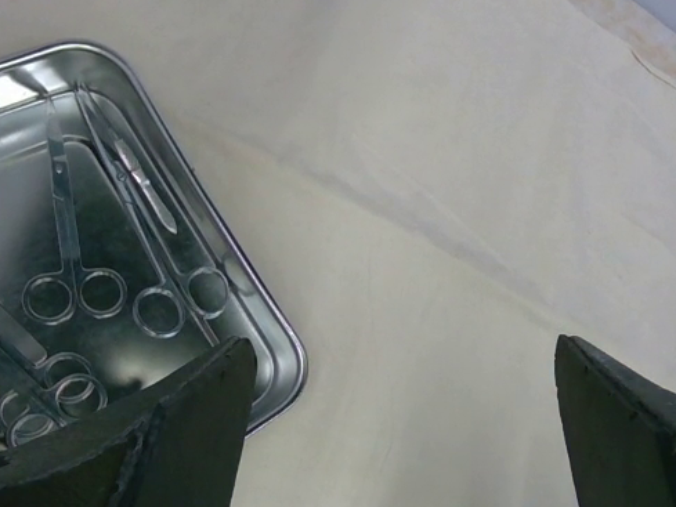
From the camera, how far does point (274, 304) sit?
38.8cm

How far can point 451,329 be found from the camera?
43.9cm

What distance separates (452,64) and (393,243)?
0.569 feet

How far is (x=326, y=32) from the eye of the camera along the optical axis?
1.522ft

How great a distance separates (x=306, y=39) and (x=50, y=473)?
0.427 meters

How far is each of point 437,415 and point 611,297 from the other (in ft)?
0.669

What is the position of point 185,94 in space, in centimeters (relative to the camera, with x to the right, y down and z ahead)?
(-9.9, -10.5, 41.2)

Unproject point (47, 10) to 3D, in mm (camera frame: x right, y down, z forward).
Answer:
(-179, -151, 396)

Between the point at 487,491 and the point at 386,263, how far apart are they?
0.181m

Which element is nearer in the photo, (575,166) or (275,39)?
(275,39)

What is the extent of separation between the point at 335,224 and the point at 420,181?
0.268ft

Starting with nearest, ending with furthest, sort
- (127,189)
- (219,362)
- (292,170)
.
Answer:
(219,362), (127,189), (292,170)

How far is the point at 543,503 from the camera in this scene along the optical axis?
16.94 inches

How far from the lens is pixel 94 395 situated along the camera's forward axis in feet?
1.148

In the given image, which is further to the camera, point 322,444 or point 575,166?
point 575,166

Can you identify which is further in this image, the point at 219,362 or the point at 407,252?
the point at 407,252

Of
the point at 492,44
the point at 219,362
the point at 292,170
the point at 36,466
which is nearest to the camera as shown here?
the point at 36,466

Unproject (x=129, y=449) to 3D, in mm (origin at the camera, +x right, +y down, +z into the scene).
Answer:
(-29, 27, 86)

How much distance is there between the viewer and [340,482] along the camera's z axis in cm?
38.3

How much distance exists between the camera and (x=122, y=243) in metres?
0.375

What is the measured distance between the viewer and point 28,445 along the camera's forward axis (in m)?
0.087

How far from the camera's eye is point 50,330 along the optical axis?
351mm

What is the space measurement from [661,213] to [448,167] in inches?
9.46
